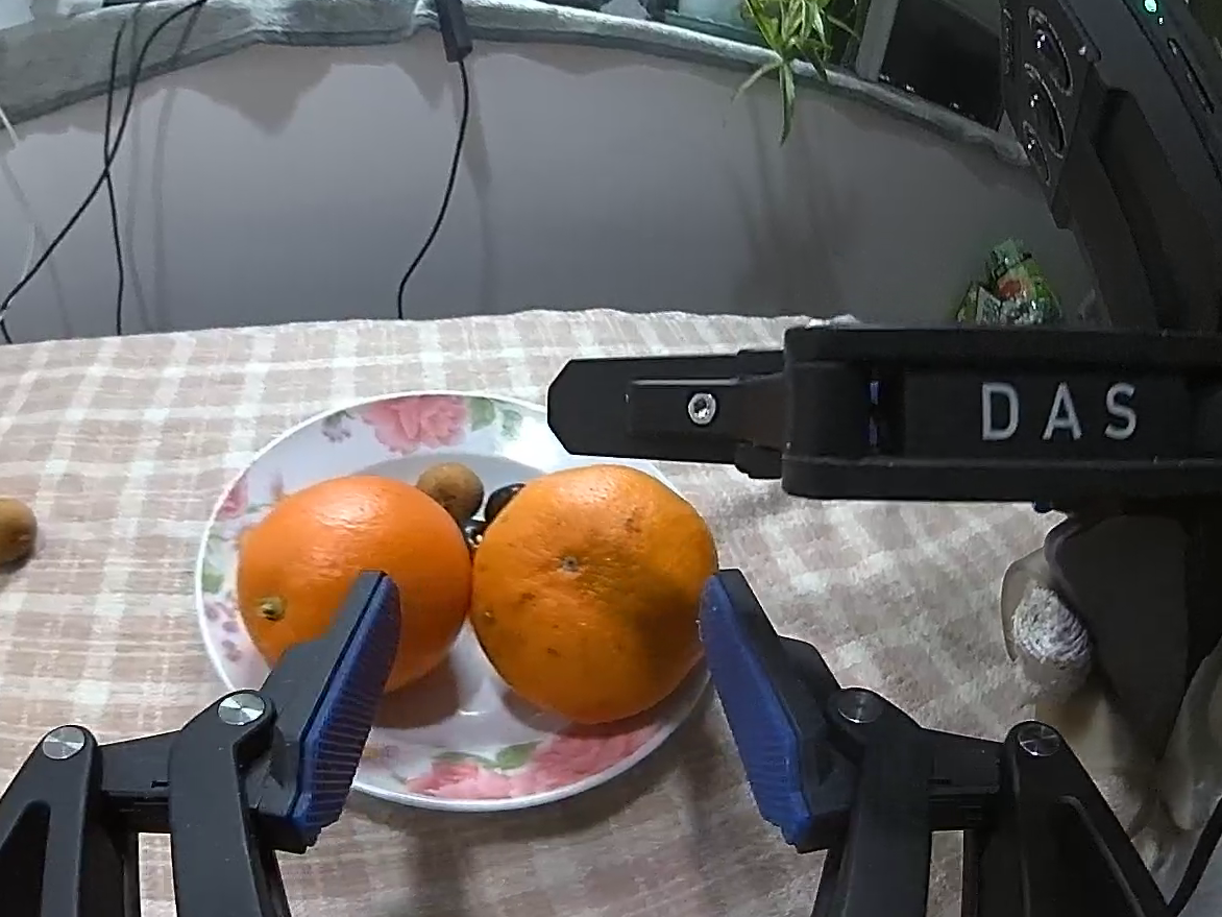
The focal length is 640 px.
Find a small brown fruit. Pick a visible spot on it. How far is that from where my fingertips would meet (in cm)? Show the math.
Where the fingertips would meet: pixel (547, 583), depth ≈ 13.1 cm
Small brown fruit: pixel (449, 483), depth ≈ 24.1 cm
Forward = object depth - fingertip depth = 24.1 - 13.1 = 11.0 cm
Right of the fingertips ≈ -3.7 cm
Down from the fingertips ≈ -0.9 cm
Total distance = √(forward² + right² + down²) = √(11.0² + (-3.7)² + (-0.9)²) = 11.6 cm
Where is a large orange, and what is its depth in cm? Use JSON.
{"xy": [334, 531], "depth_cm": 15.6}
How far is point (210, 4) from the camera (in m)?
0.332
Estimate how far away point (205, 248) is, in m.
0.451
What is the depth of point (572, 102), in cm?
46.5
